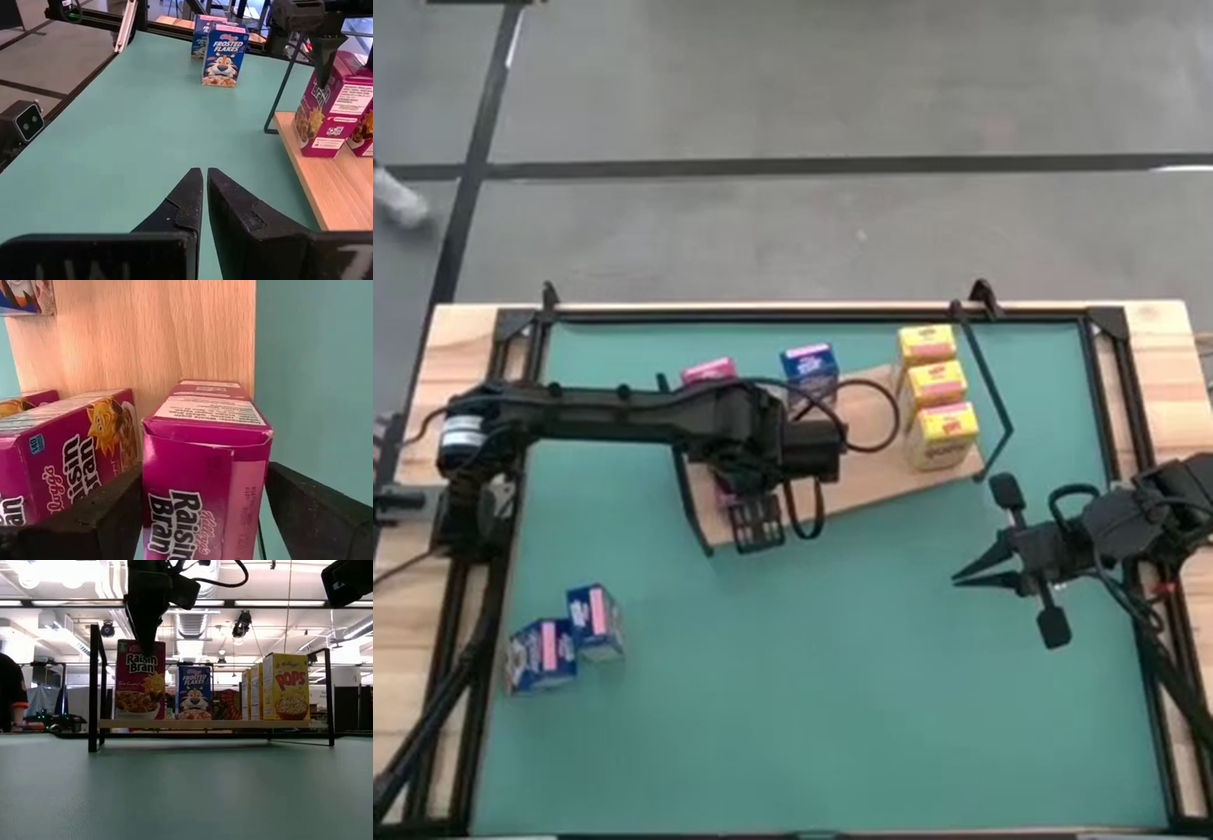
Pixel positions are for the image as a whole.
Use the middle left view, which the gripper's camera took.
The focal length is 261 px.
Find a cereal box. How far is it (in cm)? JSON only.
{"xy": [201, 477], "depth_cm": 8.2}
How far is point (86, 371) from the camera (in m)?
0.21
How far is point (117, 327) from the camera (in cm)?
19.4
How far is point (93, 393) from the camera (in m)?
0.20
